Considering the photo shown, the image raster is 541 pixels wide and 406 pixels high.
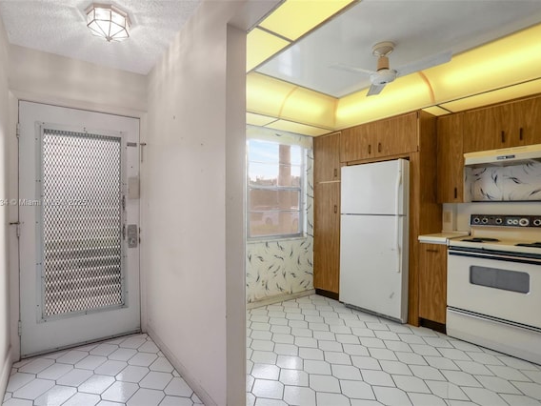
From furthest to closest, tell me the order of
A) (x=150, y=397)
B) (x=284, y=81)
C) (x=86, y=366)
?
(x=284, y=81) > (x=86, y=366) > (x=150, y=397)

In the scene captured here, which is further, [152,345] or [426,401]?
[152,345]

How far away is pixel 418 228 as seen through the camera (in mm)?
3142

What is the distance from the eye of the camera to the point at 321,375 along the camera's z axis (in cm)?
221

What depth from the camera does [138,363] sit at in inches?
91.1

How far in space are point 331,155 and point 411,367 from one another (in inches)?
104

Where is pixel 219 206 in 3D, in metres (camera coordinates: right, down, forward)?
(-0.29, 0.02, 1.65)

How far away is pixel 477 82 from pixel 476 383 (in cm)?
254

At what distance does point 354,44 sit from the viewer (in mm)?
2469

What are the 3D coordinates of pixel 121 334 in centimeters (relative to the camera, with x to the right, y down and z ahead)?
(-145, 127, 277)

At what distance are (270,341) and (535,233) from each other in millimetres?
2819

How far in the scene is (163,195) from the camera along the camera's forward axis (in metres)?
2.47

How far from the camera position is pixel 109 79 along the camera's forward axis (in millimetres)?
2706

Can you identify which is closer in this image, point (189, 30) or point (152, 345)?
point (189, 30)

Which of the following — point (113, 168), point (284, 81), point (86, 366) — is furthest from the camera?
point (284, 81)

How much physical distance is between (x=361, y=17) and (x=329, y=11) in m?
0.48

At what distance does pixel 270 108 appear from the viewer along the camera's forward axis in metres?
3.29

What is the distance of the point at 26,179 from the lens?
239cm

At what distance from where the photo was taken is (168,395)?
1.92m

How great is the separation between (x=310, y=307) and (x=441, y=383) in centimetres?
176

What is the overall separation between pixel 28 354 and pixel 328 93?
4.03m

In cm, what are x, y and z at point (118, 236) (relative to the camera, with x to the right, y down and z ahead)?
(-148, 33, 278)
